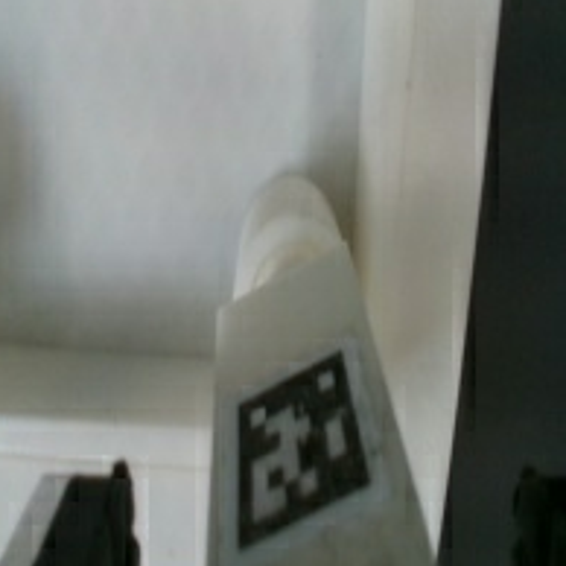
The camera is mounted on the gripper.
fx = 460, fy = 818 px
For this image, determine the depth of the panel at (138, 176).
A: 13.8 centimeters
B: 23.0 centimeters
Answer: A
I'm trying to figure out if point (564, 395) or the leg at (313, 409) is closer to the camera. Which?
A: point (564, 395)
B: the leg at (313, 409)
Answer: B
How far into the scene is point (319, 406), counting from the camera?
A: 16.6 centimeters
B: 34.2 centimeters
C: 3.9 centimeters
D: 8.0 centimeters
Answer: D
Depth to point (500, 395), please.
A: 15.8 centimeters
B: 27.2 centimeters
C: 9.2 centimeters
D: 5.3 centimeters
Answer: A
